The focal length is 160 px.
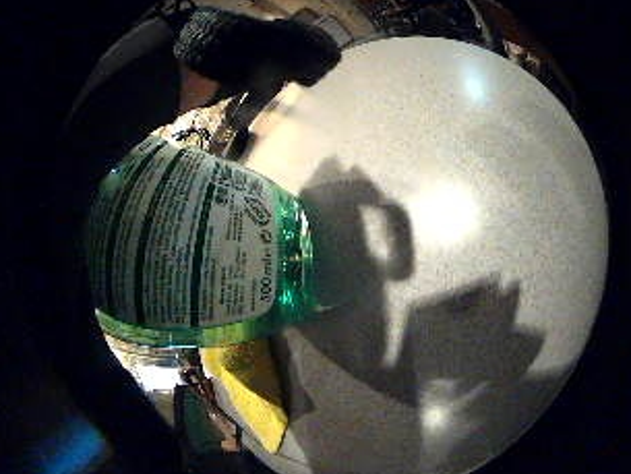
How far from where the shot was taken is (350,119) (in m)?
0.09

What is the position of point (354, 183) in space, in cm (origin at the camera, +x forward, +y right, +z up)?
(7.7, 2.0, 2.8)

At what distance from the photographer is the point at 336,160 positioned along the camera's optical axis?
89 millimetres

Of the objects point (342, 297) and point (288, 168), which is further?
point (288, 168)

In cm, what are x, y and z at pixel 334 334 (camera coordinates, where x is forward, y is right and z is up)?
(7.3, 0.9, -5.1)

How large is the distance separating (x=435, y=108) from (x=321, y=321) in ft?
0.42

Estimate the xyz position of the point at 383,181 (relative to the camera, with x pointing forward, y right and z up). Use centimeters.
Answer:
(6.6, 3.2, 2.6)

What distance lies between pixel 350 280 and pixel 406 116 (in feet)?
0.29

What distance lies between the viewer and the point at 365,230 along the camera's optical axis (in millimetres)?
70

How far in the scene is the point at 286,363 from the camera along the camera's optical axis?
9.3cm

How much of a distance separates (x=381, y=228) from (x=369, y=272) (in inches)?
0.78

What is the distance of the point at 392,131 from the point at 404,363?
0.11m

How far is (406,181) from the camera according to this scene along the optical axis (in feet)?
0.19

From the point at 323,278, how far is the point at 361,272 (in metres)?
0.02

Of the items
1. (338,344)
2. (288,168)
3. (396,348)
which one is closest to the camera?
(396,348)

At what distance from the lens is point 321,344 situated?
78 mm

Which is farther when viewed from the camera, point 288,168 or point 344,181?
point 288,168

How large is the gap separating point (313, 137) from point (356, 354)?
14.7cm

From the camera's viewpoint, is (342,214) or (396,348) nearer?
(396,348)

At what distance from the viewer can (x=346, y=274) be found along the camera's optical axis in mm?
74

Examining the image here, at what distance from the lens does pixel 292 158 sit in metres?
0.13

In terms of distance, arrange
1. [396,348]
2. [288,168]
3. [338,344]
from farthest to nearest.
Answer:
1. [288,168]
2. [338,344]
3. [396,348]

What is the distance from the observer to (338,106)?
98mm
